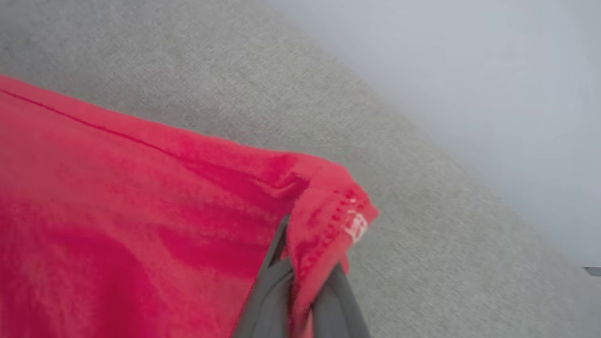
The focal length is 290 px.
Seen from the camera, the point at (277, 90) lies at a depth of 25 centimeters.
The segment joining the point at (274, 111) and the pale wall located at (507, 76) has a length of 23 centimeters.
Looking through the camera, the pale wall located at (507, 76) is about 29 centimeters away.
